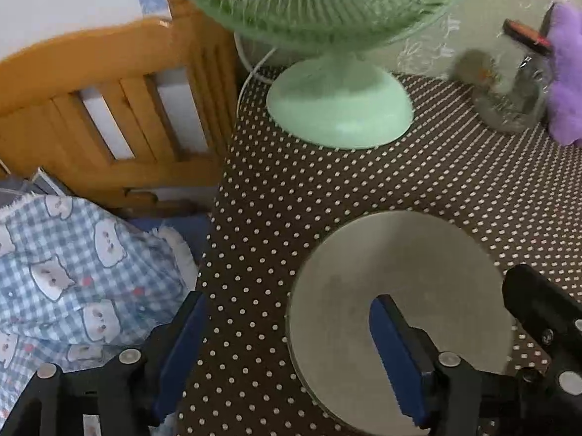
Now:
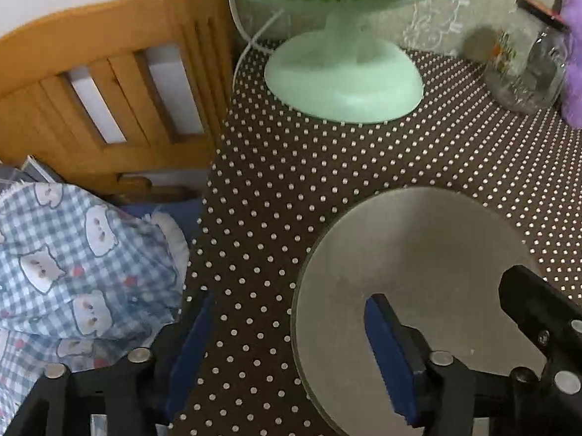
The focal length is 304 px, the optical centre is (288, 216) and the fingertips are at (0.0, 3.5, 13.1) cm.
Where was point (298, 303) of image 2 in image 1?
[291, 309]
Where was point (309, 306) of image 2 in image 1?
[302, 311]
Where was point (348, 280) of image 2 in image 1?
[341, 288]
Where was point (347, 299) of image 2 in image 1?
[341, 305]
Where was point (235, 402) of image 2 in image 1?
[239, 394]
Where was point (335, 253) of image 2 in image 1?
[323, 267]
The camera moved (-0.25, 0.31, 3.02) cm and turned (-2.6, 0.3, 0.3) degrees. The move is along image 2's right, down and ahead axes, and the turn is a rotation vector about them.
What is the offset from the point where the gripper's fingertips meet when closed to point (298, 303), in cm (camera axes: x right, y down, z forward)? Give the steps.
Match in image 1: (291, 309)
Lens distortion: small
With the camera's turn undone = (291, 309) rotated by (2.6, -0.3, -0.3) degrees = (290, 294)
Disparity in y = 294 − 303 = -9 px, too small to triangulate
Estimated depth ≈ 11.3 cm
Right of the camera = (x − centre x) × depth ÷ focal length = (298 − 288) × 11.3 ÷ 304 = 0.4 cm
Down from the camera = (y − centre y) × depth ÷ focal length = (303 − 216) × 11.3 ÷ 304 = 3.2 cm
Offset = (right, down, depth) − fingertips = (0.4, 3.2, 11.3) − (0.0, 3.5, 13.1) = (0.4, -0.3, -1.8) cm
Is that point where the fingertips would close? yes
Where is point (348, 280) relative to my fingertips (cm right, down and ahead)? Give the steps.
Match in image 1: (341, 288)
Lens distortion: small
With the camera's turn undone = (341, 288) rotated by (2.6, -0.3, -0.3) degrees = (339, 273)
Disparity in x = 339 − 348 = -9 px, too small to triangulate
Estimated depth ≈ 13.0 cm
Right of the camera = (x − centre x) × depth ÷ focal length = (348 − 288) × 13.0 ÷ 304 = 2.6 cm
Down from the camera = (y − centre y) × depth ÷ focal length = (280 − 216) × 13.0 ÷ 304 = 2.7 cm
Offset = (right, down, depth) − fingertips = (2.6, 2.7, 13.0) − (0.0, 3.5, 13.1) = (2.6, -0.8, -0.1) cm
Is that point where the fingertips would close? maybe
